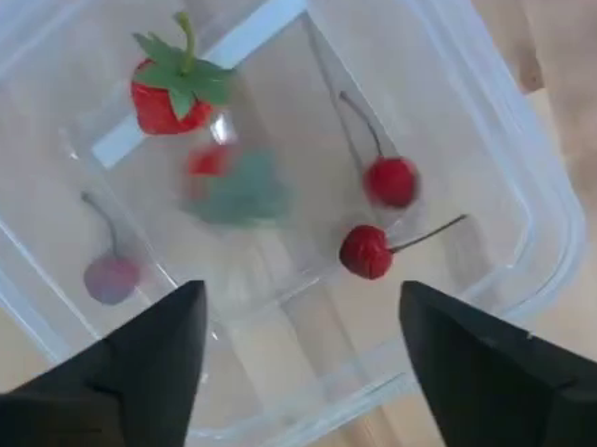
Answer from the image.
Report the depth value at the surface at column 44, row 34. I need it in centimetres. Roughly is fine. The depth is 18 cm.
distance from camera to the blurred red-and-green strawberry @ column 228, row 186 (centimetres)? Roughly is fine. Estimated at 20 cm.
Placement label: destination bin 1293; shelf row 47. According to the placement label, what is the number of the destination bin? The destination bin number is 1293.
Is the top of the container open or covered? The top of the container appears to be open.
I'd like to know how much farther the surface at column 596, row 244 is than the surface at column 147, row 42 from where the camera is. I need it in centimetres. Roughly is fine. By about 6 cm.
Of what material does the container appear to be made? The container appears to be made of translucent plastic.
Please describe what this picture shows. The picture shows a translucent container holding small red fruit-like items, some with thin dark stems and some with green parts, on a light brown surface, with two dark gripper fingers at the bottom edge.
